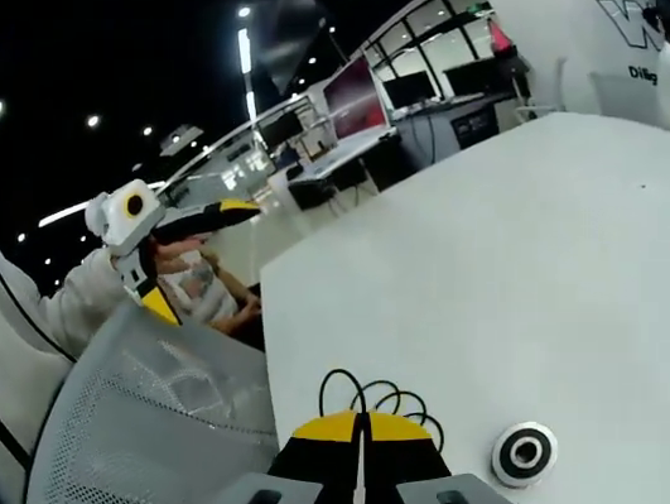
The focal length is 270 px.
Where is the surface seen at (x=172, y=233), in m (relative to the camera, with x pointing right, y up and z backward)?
(-0.188, 0.026, -0.268)

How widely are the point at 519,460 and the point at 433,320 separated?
15.4 centimetres

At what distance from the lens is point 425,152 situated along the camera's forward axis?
209.1 cm

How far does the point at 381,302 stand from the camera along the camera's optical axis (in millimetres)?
288

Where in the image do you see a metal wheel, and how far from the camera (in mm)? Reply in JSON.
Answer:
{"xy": [525, 455], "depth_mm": 85}

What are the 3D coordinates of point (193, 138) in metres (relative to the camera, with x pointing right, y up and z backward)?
(-2.675, 2.186, -4.205)

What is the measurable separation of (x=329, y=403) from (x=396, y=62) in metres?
4.94

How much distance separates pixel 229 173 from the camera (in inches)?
198.82

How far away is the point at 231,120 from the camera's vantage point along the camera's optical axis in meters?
4.60

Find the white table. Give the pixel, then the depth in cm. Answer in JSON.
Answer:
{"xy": [558, 250], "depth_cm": 20.8}

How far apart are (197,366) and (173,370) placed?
0.03m

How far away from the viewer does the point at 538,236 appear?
24.0 centimetres

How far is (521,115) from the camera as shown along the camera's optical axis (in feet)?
4.07

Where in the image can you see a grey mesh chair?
(143, 426)

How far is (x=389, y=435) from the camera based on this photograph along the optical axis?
0.07 metres

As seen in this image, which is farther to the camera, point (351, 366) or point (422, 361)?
point (351, 366)

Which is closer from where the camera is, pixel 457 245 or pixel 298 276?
pixel 457 245

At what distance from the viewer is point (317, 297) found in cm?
36.5

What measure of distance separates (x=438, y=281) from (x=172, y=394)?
1.082ft

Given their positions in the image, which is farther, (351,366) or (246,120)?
(246,120)
